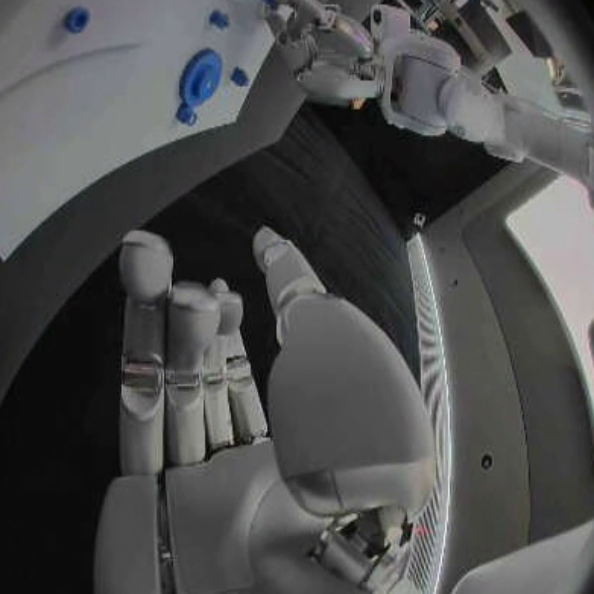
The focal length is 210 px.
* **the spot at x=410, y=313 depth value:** 179.8 centimetres
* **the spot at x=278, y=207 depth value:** 111.8 centimetres
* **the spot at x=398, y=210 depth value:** 267.6 centimetres
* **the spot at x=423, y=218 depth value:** 256.8 centimetres
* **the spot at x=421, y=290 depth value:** 201.6 centimetres
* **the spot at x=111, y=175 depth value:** 15.7 centimetres
